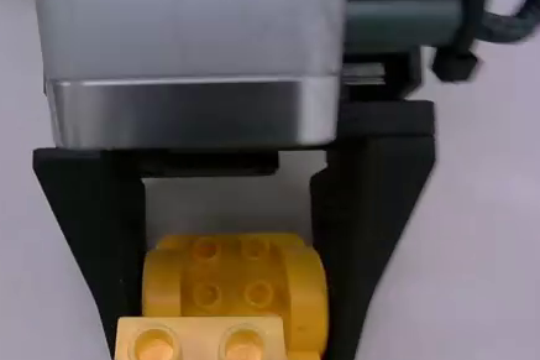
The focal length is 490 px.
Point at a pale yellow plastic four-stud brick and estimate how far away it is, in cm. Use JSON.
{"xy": [252, 275], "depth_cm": 15.1}
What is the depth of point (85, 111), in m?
0.083
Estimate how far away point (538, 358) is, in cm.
16.3
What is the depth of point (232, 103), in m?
0.081
